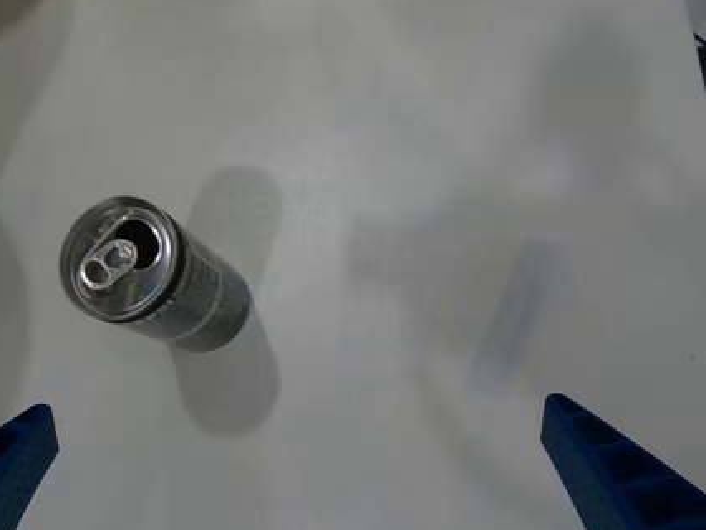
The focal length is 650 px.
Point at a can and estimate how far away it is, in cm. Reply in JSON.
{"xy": [151, 272], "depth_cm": 26.4}
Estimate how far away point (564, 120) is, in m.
0.355
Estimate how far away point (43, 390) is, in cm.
36.9
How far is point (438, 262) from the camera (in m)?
0.345
